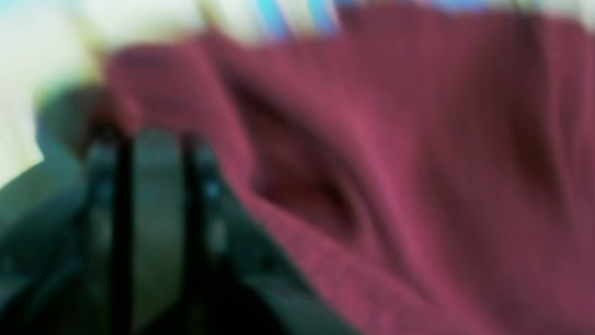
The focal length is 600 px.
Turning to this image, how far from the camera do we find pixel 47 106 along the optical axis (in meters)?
0.132

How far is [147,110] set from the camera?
139mm

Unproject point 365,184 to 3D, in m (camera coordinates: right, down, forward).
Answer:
(0.016, 0.005, 0.161)

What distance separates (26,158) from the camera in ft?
0.418

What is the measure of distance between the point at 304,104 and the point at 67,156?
6.0 cm

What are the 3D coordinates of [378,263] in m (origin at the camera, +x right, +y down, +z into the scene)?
(0.020, 0.025, 0.161)

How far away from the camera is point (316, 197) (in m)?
0.154

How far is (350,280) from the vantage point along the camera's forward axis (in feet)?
0.515

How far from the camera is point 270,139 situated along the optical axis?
0.150 m

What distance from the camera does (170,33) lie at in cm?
14.8

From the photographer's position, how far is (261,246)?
0.090 metres

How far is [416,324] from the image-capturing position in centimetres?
16.5

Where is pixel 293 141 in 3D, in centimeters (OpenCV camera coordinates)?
(-0.2, -0.6, 15.3)
